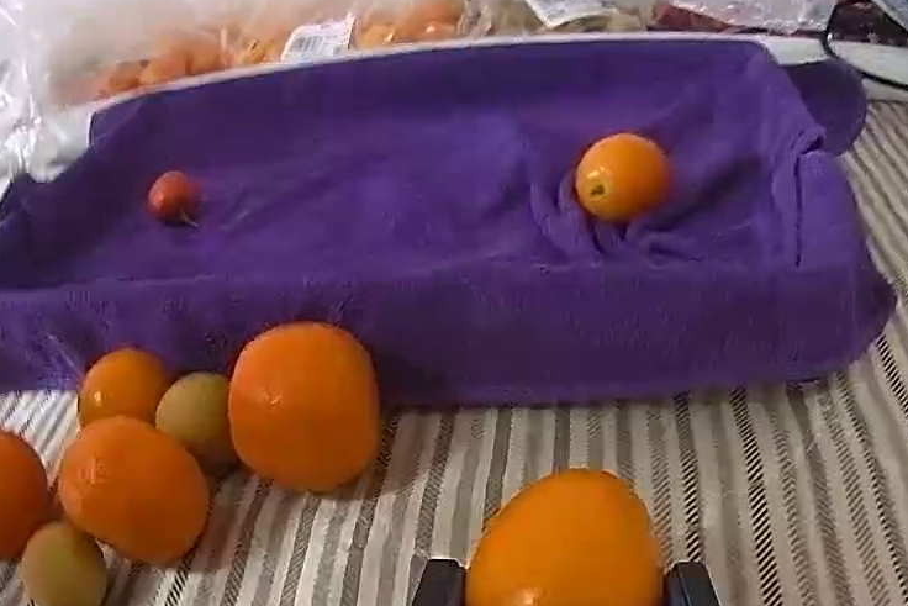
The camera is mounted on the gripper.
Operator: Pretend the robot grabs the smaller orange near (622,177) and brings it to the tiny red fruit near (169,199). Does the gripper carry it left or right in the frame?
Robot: left
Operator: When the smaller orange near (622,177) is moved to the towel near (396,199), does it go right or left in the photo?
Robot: left
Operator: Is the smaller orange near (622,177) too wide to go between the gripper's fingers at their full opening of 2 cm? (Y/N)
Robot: Y
